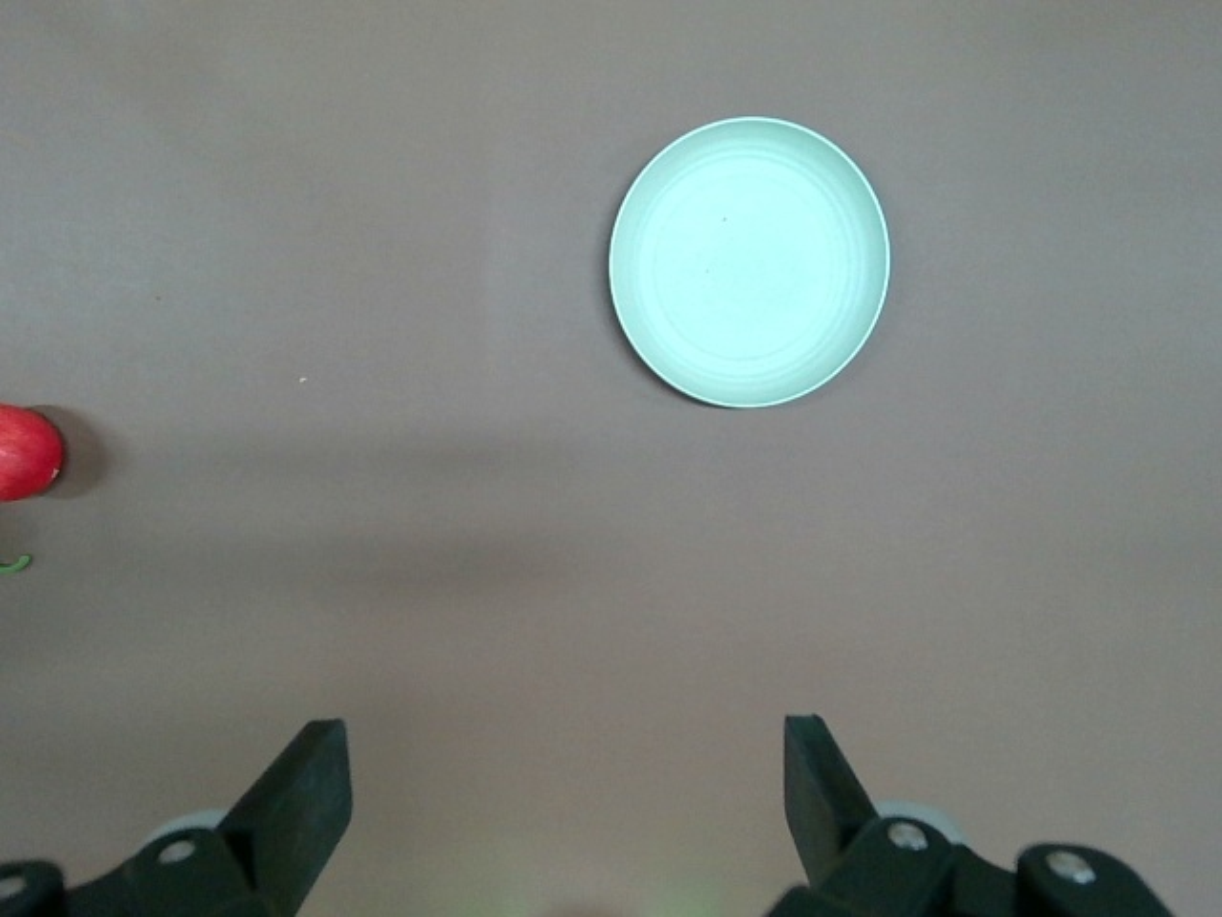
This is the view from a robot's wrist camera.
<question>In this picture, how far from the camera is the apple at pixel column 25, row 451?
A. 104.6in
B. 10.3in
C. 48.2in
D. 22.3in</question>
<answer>D</answer>
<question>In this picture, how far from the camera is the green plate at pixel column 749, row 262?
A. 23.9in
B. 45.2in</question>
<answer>A</answer>
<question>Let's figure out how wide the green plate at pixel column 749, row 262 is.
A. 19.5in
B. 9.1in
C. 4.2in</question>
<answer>B</answer>
